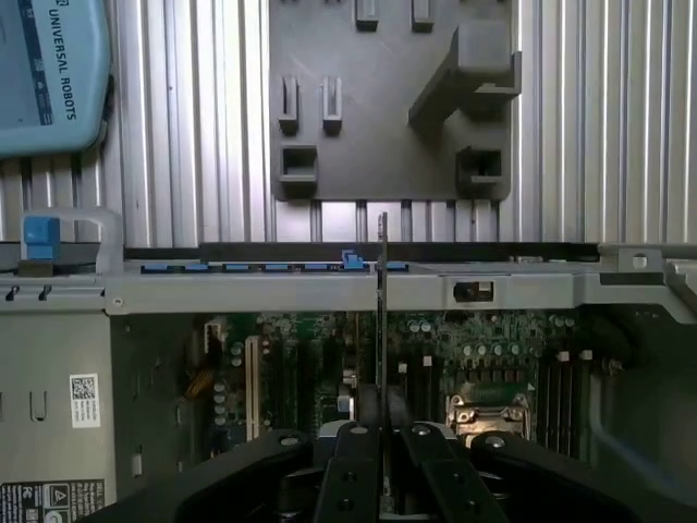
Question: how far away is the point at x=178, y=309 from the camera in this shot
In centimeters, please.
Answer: The camera is 19.6 centimeters from the point at x=178, y=309.

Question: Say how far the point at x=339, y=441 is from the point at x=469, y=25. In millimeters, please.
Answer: approx 224 millimeters

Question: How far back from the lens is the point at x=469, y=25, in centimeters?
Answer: It's roughly 22.9 centimeters from the lens.

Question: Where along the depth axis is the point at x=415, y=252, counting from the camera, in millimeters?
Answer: Estimated at 361 millimeters.

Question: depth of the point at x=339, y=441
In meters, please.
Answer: Maybe 0.102 meters.

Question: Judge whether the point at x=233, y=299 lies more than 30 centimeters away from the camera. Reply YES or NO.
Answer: NO.

